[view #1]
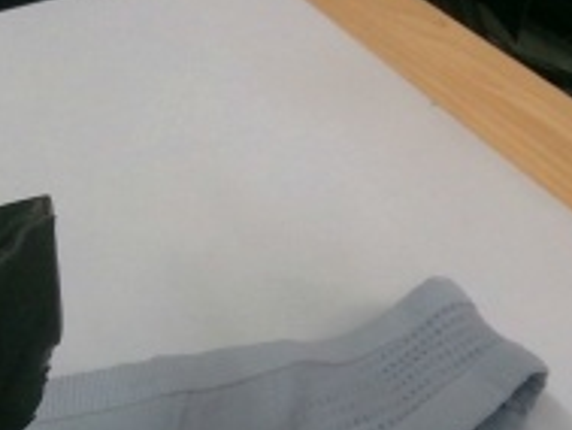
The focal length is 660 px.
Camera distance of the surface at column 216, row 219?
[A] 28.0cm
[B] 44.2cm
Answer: A
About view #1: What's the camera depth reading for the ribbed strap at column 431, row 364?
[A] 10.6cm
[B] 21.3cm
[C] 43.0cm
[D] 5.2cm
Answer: B
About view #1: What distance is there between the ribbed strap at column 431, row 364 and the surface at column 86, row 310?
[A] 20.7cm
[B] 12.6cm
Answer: B
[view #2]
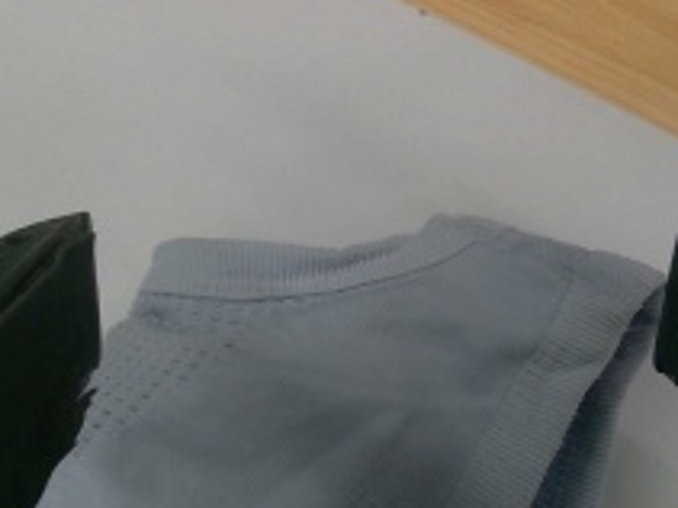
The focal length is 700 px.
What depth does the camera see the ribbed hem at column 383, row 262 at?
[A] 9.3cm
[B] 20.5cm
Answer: B
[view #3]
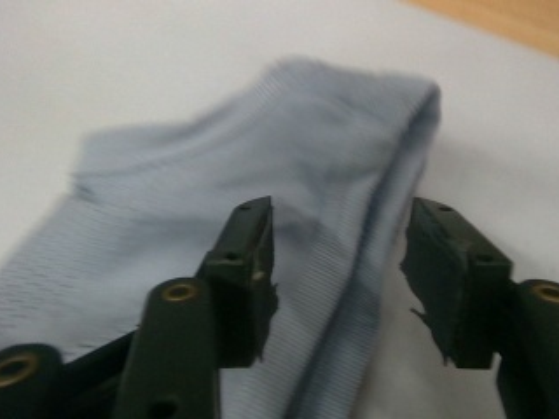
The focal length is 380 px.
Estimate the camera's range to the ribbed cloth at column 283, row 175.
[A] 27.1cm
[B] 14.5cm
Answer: B
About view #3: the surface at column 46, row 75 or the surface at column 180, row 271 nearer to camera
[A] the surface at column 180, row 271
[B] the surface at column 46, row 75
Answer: A
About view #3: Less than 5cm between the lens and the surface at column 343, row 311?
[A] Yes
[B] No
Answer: B
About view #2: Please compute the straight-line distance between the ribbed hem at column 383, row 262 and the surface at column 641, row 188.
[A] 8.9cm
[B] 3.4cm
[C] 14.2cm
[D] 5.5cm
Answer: A
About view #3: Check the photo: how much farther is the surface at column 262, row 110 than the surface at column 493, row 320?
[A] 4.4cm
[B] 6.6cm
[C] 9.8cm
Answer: C
